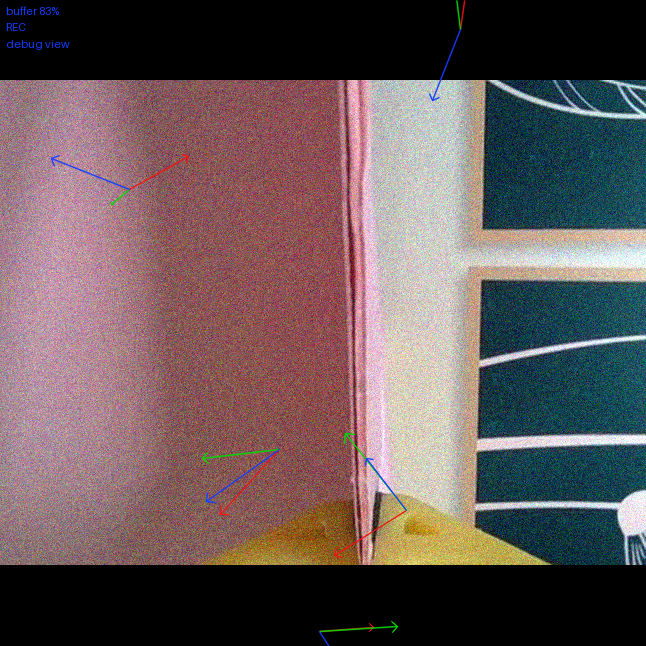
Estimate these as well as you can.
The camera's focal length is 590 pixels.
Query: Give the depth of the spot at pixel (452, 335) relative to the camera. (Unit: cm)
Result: 50.8
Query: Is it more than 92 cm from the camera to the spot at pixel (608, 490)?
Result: nope
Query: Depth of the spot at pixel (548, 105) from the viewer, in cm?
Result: 48.0
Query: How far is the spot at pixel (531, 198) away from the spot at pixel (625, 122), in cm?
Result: 9.5
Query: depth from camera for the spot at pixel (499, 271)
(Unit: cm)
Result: 49.6
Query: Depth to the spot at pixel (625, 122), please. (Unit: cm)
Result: 46.6
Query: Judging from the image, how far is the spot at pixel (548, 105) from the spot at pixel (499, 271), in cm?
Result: 14.4
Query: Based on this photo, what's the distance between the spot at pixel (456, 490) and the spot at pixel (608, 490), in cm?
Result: 12.7
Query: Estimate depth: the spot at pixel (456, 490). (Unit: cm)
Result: 51.3
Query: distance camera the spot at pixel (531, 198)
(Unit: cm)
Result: 48.7
